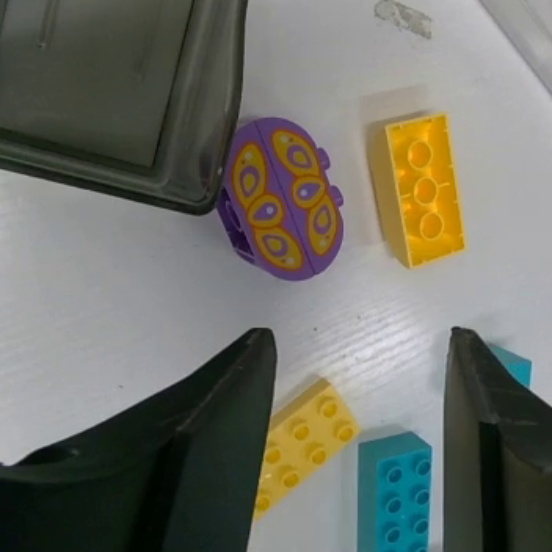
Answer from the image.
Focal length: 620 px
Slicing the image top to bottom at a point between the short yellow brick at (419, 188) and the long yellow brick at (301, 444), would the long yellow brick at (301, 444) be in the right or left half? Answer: left
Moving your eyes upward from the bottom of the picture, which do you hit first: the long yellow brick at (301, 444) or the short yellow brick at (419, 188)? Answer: the long yellow brick
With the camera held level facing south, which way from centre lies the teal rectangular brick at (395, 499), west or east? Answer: west
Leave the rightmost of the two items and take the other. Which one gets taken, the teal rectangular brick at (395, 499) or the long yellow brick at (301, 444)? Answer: the long yellow brick
